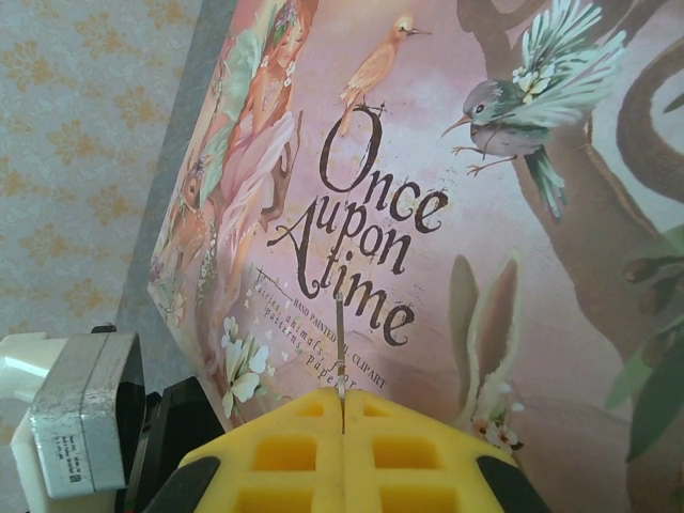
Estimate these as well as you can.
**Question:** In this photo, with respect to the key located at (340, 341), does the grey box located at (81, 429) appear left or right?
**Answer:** left

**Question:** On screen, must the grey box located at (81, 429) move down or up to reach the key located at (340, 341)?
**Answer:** up

